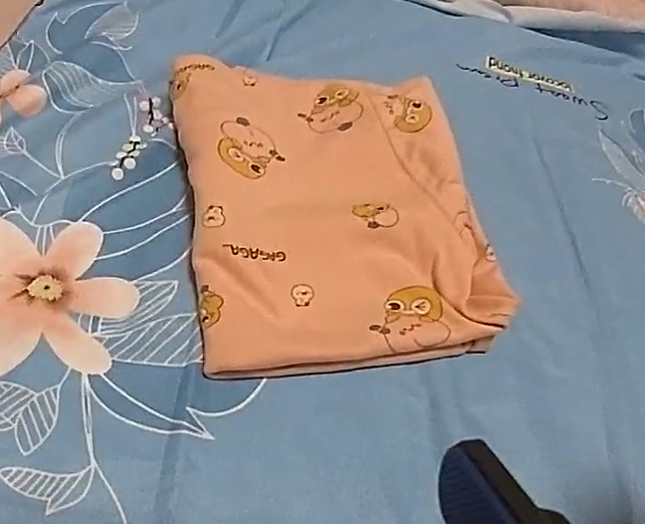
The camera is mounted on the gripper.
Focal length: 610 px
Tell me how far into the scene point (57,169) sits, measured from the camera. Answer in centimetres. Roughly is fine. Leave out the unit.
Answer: 36
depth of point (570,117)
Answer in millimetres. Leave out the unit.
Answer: 555
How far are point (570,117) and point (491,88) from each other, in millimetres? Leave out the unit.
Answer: 87
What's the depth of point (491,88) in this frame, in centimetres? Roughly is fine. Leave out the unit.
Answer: 55
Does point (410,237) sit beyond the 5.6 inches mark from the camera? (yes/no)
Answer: yes
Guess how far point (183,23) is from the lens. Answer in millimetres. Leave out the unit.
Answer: 487
